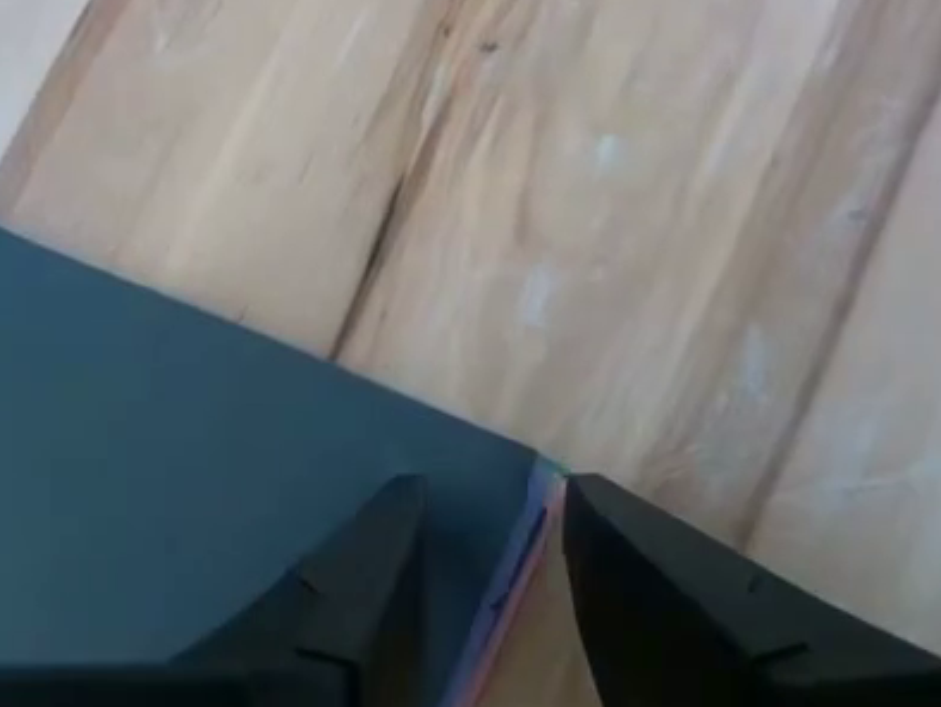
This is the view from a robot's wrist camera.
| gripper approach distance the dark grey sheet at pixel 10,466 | 2cm |
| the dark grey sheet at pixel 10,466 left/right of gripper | left |
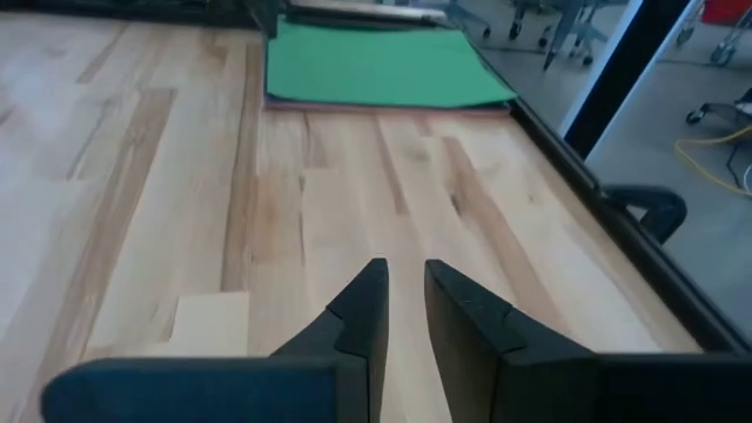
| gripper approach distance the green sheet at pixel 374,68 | 44cm |
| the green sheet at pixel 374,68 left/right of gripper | left |
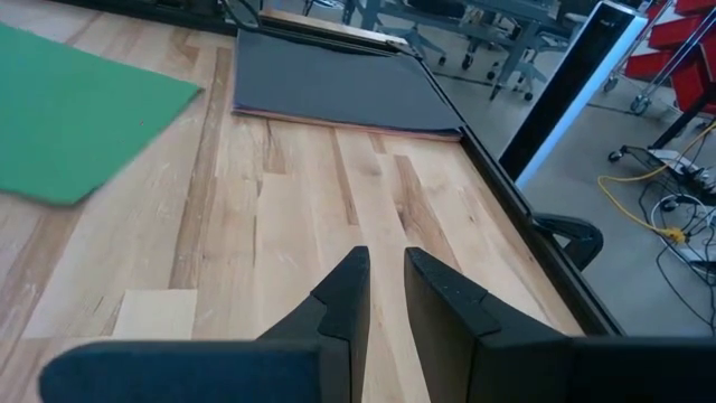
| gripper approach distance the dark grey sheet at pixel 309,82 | 43cm |
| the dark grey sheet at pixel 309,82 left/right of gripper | left |
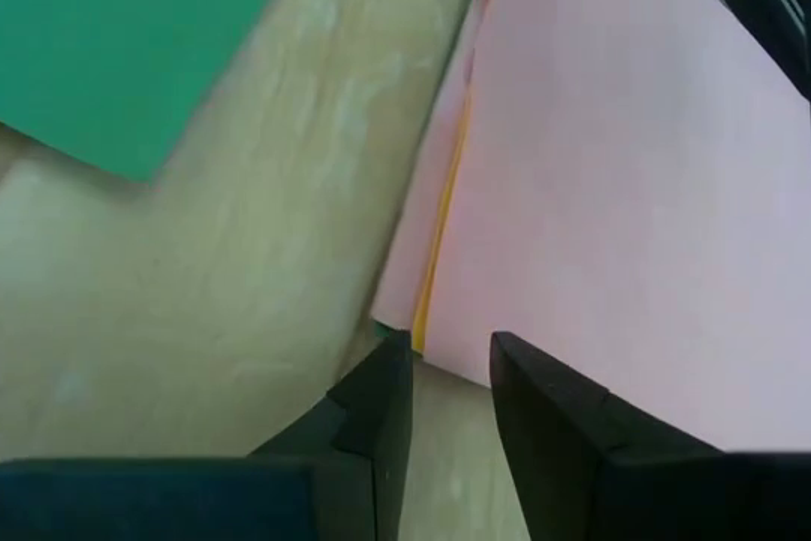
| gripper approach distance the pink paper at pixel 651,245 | 8cm |
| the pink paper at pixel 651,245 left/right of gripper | right |
